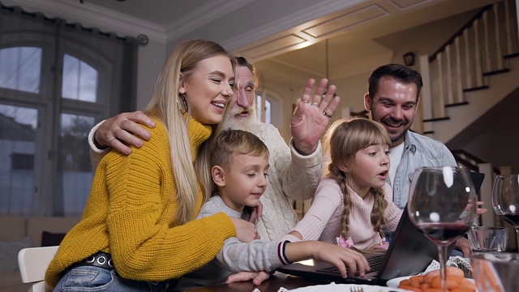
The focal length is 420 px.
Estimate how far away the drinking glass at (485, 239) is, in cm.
109.2
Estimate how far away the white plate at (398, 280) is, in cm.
77.5
